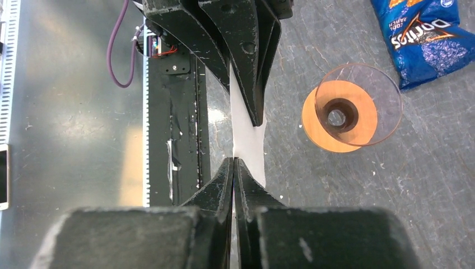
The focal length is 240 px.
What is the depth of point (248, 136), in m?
0.185
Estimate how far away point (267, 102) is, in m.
0.554
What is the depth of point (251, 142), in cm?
19.2
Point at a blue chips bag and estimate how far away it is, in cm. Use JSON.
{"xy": [431, 46], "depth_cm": 50.8}
